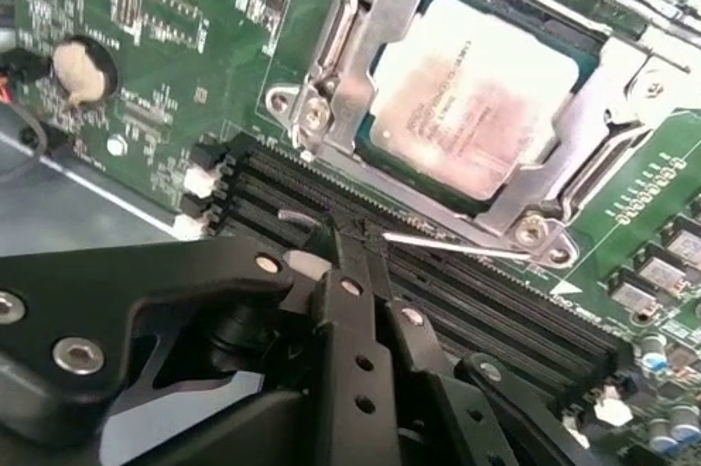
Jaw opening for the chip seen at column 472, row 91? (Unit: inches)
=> Something like 1.9 inches.
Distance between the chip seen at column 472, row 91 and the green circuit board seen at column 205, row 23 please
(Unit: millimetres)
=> roughly 79 millimetres
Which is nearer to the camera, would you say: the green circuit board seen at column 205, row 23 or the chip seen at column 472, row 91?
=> Closer: the chip
